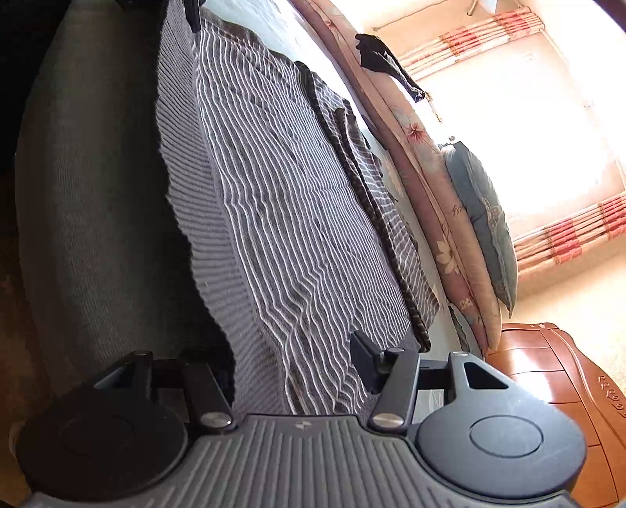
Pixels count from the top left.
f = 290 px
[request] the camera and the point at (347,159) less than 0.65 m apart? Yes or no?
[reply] Yes.
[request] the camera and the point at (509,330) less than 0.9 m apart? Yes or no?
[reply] No.
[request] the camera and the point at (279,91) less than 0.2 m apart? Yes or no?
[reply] No.
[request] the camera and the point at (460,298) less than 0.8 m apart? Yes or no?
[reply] No.
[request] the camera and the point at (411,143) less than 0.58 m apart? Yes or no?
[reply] No.
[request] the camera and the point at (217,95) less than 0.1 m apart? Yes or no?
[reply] No.
